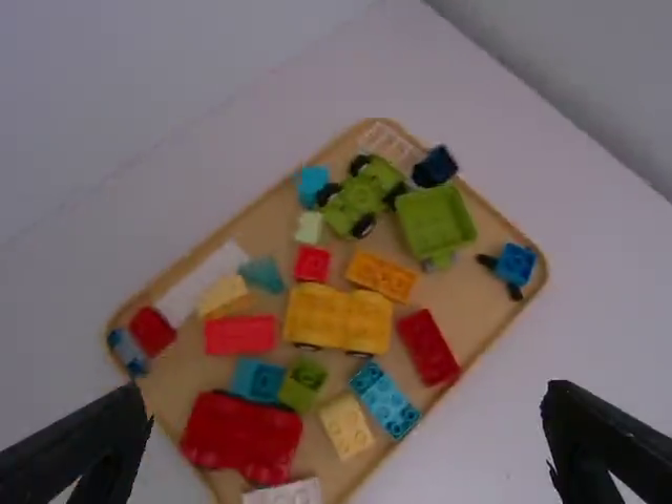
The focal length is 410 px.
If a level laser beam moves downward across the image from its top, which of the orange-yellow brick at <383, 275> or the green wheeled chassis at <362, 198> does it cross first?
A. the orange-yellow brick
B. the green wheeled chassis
B. the green wheeled chassis
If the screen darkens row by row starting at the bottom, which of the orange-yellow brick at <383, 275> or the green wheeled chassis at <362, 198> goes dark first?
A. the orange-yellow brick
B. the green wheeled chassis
A. the orange-yellow brick
